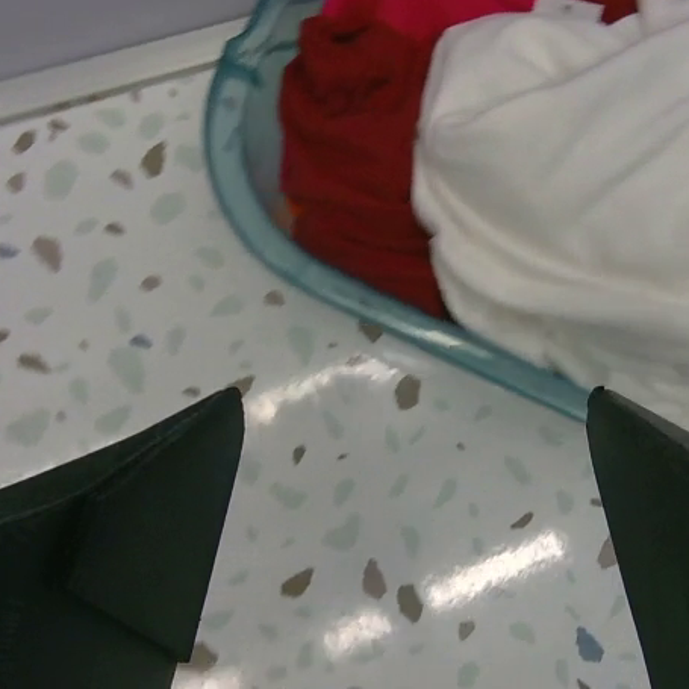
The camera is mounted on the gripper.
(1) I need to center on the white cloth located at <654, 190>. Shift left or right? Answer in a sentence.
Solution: With respect to the fingers, the white cloth located at <654, 190> is located on the right.
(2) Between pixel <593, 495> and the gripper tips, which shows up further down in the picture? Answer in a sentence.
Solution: In the picture, pixel <593, 495> appears further down.
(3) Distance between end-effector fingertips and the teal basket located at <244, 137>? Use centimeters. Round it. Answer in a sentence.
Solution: The distance from the fingertips to the teal basket located at <244, 137> is 16 cm.
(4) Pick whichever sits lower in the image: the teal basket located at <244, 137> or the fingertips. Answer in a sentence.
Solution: In the image, the fingertips appear lower than the teal basket located at <244, 137>.
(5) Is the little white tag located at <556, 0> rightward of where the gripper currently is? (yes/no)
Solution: yes
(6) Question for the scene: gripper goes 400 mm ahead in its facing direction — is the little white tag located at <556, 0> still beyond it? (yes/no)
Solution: no
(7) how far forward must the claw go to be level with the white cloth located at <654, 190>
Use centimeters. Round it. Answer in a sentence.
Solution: In the gripper's forward direction, the gap from the tips to the white cloth located at <654, 190> measures 9 cm.
